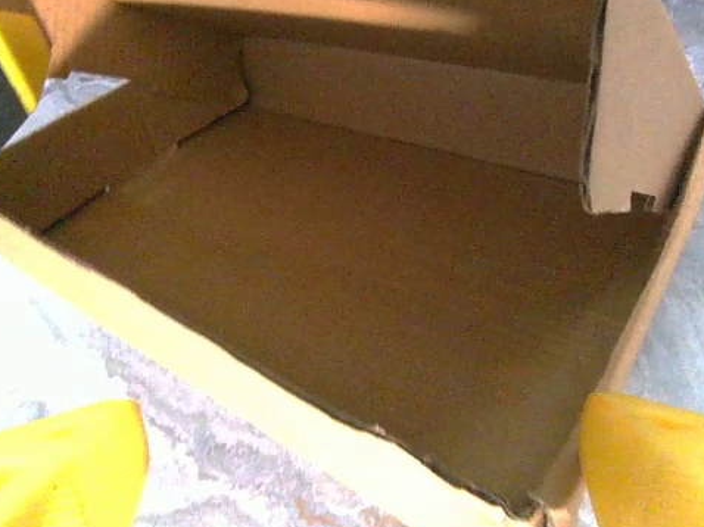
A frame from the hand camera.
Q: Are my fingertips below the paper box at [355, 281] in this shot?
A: Yes.
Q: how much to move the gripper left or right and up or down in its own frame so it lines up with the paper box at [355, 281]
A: Left 1 mm, down 39 mm.
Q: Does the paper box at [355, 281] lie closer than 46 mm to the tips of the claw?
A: No.
